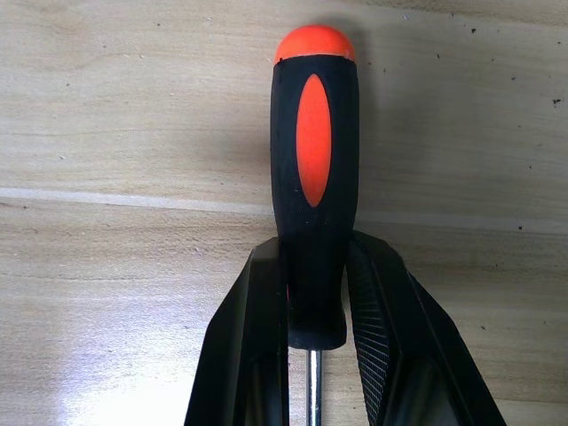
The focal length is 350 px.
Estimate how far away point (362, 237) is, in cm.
9.1
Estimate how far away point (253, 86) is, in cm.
11.3
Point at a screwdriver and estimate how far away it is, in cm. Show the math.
Location: (315, 177)
Endpoints: (277, 225), (352, 225)
Size in the image = 352 - 277 = 75 px
Physical size ≈ 2.0 cm
Distance = focal length × physical size / size in the image = 350 × 2.0 / 75 = 9.3 cm
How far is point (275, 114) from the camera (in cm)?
9.3
